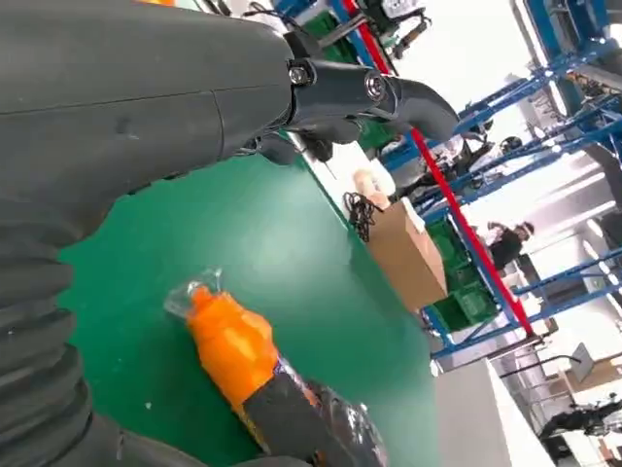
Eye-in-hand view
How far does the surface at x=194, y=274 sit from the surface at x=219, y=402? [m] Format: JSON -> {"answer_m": 0.137}
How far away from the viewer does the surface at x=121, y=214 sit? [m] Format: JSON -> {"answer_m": 0.430}
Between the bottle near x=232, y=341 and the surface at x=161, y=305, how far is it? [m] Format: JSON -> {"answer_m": 0.085}
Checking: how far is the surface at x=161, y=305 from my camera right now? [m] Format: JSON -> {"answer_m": 0.414}
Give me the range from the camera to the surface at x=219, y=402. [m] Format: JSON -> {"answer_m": 0.413}
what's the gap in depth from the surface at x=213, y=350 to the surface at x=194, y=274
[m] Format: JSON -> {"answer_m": 0.092}
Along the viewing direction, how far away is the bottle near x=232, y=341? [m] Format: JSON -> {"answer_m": 0.380}
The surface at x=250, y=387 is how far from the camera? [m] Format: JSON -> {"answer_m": 0.372}
